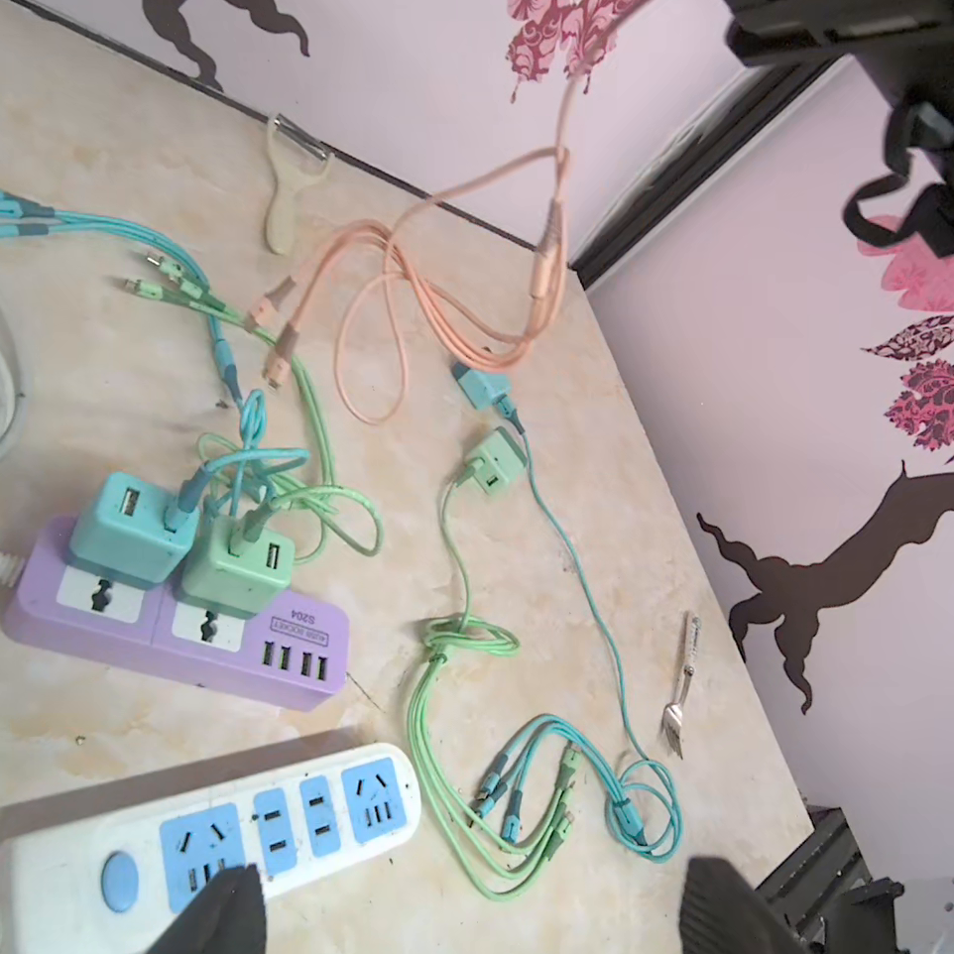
Operator: If each object's y is its pixel distance from the top edge of the image, which is farther from zero, the white power strip at pixel 63,887 or the purple power strip at pixel 123,629?
(1) the purple power strip (2) the white power strip
Robot: 2
Operator: If the camera image were accidentally flipped horizontally twice, which side of the gripper would the purple power strip at pixel 123,629 be on, right or left?
(1) left (2) right
Robot: 1
Operator: A puck slides from the purple power strip at pixel 123,629 horizontally toward the right border of the image. Will it go over the image's central vertical line?
(1) yes (2) no
Robot: 1
